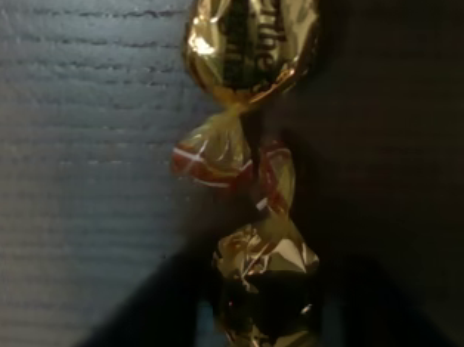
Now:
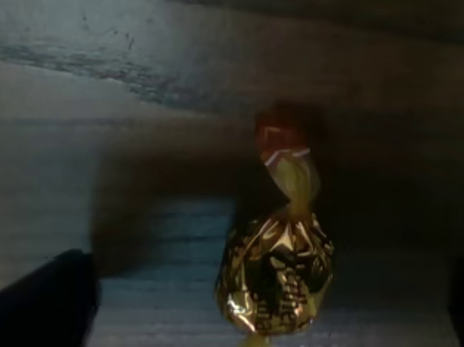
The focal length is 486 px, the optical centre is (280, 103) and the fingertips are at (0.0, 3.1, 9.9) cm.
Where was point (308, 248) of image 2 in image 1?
out of view
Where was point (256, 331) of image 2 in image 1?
[224, 82]
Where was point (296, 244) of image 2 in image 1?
out of view
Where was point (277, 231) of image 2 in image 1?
out of view
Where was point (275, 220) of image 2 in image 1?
out of view
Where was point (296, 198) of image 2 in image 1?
out of view
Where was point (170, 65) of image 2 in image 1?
out of view
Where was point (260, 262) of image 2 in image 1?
out of view
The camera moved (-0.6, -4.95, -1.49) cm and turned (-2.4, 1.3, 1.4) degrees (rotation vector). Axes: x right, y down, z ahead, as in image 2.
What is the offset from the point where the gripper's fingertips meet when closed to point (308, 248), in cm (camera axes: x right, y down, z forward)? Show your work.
Match in image 1: out of view, so can't triangulate
Depth ~ 8.9 cm
Right of the camera = (x - centre x) * depth / focal length = (308 - 280) * 8.9 / 486 = 0.5 cm
Down from the camera = (y - centre y) * depth / focal length = (248 - 103) * 8.9 / 486 = 2.7 cm
Offset = (right, down, depth) - fingertips = (0.5, 2.7, 8.9) - (0.0, 3.1, 9.9) = (0.5, -0.4, -1.0) cm
Is that point where the fingertips would close? yes
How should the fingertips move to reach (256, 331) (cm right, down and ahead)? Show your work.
Match in image 1: (224, 82)
Lens distortion: small
Corrected for the turn = (224, 82) rotated by (2.4, -1.3, -1.4) degrees = (212, 63)
Disparity in y = 63 - 331 = -268 px
Pixels from centre = 63 - 103 = -40 px
Depth = (focal length * move down - pixels from centre * move ahead) / disparity = (486 * (-4.95) - (-40) * (-1.49)) / (-268) = (-2405.7 - 59.6) / (-268) = -2465.3 / (-268) = 9.2 cm
Right of the camera = (x - centre x) * depth / focal length = (256 - 280) * 9.2 / 486 = -0.5 cm
Down from the camera = (y - centre y) * depth / focal length = (331 - 103) * 9.2 / 486 = 4.3 cm
Offset = (right, down, depth) - fingertips = (-0.5, 4.3, 9.2) - (0.0, 3.1, 9.9) = (-0.5, 1.2, -0.7) cm
Is that point where the fingertips would close? yes
